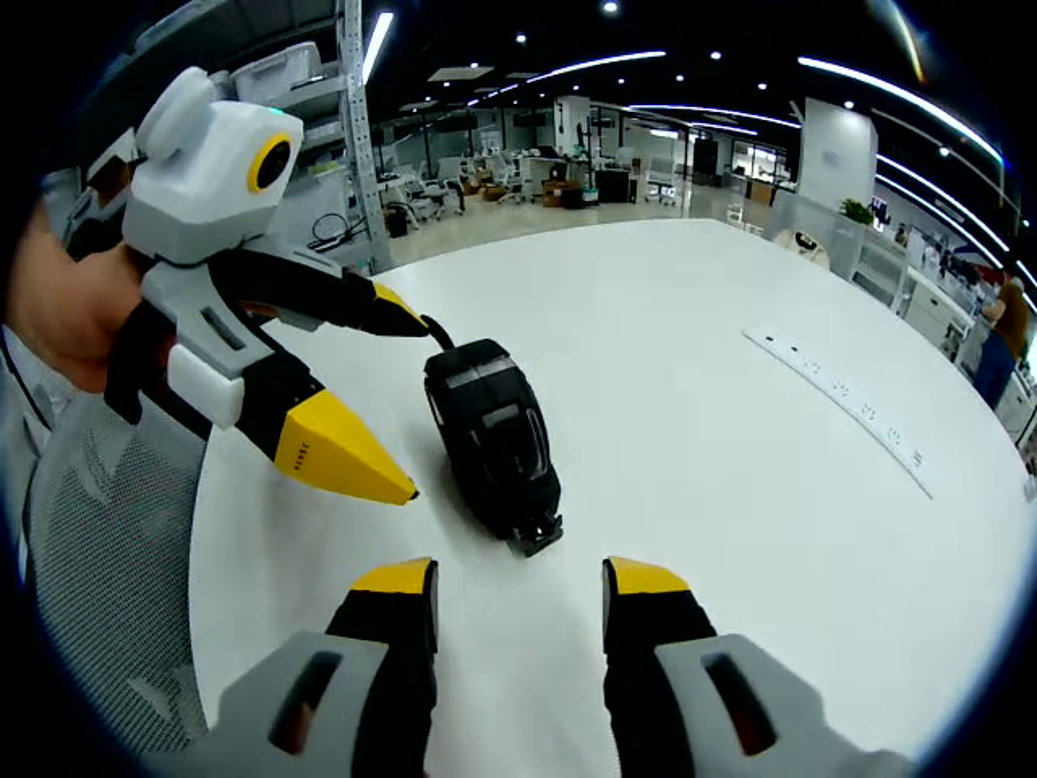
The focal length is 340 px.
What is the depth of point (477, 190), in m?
4.564
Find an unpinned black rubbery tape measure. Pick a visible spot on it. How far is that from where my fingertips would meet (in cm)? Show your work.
Where the fingertips would meet: at (534, 556), depth ≈ 12.5 cm
Unpinned black rubbery tape measure: at (490, 436), depth ≈ 14.6 cm
Forward = object depth - fingertip depth = 14.6 - 12.5 = 2.1 cm
Right of the fingertips ≈ -1.9 cm
Down from the fingertips ≈ -4.6 cm
Distance = √(forward² + right² + down²) = √(2.1² + (-1.9)² + (-4.6)²) = 5.4 cm
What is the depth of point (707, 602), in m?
0.140
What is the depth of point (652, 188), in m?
4.417
